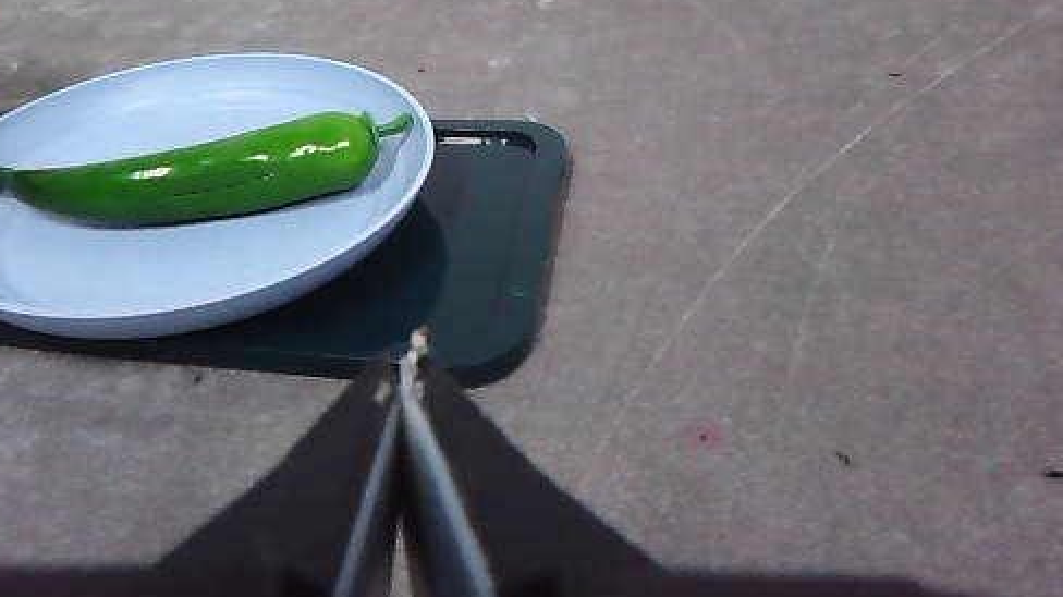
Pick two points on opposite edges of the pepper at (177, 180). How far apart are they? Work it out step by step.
Physical span ≈ 13.6 cm
Edge pixels: (31, 204), (377, 148)
Apparent span = sqrt((377 - 31)^2 + (204 - 148)^2) = 351 px
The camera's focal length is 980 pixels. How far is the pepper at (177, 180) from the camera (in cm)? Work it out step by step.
Depth = focal length * physical span / apparent span = 980 * 13.6 / 351 = 38.0 cm
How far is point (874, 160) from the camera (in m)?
0.40
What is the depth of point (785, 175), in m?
0.39
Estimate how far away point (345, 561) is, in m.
0.08
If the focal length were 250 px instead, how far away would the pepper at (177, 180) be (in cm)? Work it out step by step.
Depth = focal length * physical span / apparent span = 250 * 13.6 / 351 = 9.7 cm
